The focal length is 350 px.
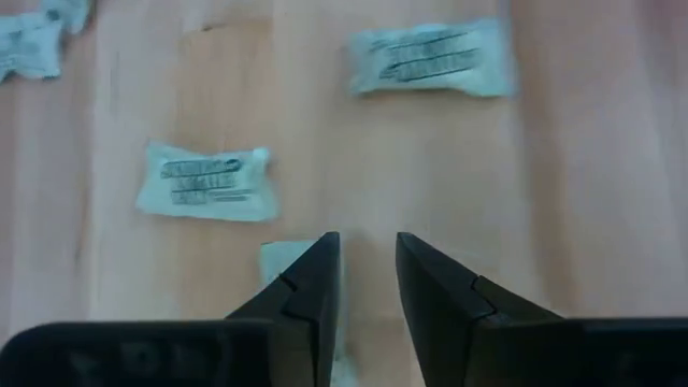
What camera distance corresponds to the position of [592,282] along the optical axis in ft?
0.361

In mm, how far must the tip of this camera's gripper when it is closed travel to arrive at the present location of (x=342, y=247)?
22

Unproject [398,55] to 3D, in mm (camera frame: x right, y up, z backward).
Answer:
(20, 49, -124)

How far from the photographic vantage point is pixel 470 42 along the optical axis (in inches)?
4.76

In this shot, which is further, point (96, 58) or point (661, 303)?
point (96, 58)

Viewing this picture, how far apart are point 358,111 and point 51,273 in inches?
6.02

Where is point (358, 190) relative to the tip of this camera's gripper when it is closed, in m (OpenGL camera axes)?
(-0.004, 0.019, -0.020)

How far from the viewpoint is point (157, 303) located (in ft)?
0.464

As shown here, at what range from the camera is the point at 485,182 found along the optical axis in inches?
4.73

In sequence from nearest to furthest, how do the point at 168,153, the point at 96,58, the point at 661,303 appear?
the point at 661,303, the point at 168,153, the point at 96,58

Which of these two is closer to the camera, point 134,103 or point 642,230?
point 642,230

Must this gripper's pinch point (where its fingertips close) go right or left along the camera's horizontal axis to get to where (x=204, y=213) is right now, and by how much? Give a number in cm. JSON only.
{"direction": "left", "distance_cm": 6.4}

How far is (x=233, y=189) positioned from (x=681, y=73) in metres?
0.155

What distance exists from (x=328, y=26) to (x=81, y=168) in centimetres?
12.7

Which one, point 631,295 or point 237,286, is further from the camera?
point 237,286

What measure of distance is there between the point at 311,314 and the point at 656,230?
0.114m

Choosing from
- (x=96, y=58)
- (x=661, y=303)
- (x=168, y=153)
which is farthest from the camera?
(x=96, y=58)

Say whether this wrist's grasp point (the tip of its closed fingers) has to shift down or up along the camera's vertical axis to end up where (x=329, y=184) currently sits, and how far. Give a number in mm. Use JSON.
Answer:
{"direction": "up", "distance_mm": 21}

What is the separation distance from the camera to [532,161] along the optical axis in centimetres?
11.8

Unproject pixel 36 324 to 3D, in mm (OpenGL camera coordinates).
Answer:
(-135, -58, -153)

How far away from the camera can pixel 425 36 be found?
125 mm

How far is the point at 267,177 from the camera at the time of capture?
137 millimetres

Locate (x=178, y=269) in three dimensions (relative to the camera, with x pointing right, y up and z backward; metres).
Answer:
(-0.066, -0.031, -0.141)

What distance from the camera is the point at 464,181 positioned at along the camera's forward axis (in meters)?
0.122

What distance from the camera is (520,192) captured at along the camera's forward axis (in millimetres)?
117

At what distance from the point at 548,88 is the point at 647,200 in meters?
0.047

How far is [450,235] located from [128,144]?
0.140 m
